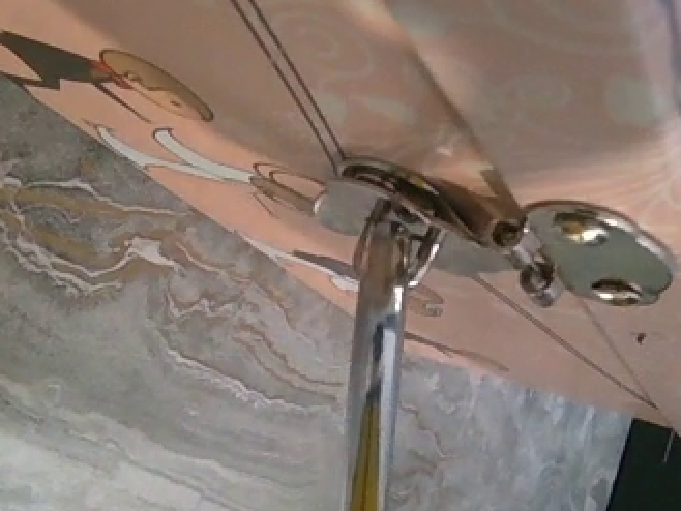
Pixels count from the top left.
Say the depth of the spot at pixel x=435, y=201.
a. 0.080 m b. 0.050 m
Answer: a.
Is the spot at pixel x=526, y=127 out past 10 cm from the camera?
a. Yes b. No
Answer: b.
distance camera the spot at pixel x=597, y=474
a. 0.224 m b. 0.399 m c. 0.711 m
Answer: b.
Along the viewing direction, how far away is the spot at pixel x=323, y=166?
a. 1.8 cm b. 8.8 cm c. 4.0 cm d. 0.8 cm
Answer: b.
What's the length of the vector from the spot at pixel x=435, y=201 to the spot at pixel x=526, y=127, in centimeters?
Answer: 1.9 cm.
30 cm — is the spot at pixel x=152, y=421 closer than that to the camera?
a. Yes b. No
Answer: a.
